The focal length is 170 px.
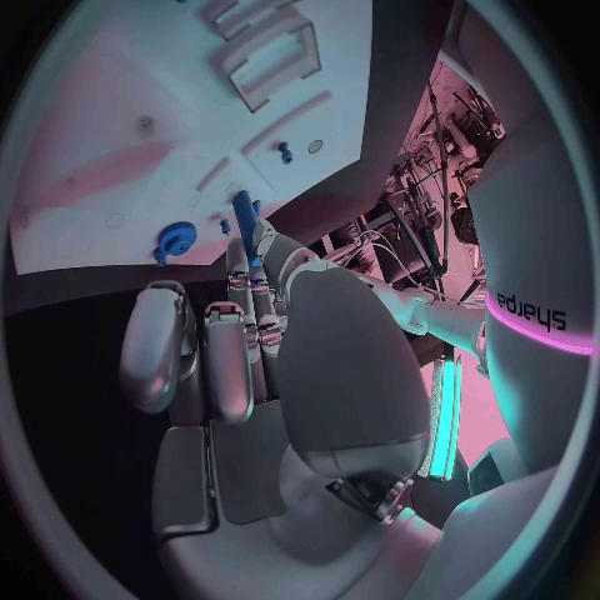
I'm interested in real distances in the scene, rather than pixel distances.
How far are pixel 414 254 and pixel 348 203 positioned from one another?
1.12 m

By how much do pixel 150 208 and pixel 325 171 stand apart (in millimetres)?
280

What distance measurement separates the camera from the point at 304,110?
0.458 ft

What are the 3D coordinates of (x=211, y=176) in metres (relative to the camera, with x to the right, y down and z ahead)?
(-0.102, -0.120, 0.171)

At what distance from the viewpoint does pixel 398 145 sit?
26.3 cm

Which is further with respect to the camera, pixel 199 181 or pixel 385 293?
pixel 385 293

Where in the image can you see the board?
(114, 113)

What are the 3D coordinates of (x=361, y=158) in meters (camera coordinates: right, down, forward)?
(0.132, -0.224, 0.275)

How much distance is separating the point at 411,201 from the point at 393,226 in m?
0.73

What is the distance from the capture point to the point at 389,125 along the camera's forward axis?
204 millimetres

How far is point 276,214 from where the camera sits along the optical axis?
1.155 ft

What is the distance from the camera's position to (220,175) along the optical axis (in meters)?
0.18

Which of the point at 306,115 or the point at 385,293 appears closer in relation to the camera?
the point at 306,115

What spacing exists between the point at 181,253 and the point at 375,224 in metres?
1.39

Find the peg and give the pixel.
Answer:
(245, 224)

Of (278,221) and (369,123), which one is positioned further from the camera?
(278,221)

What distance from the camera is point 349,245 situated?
5.057 feet

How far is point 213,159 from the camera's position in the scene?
15.0 centimetres

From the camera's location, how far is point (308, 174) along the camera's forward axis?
256mm
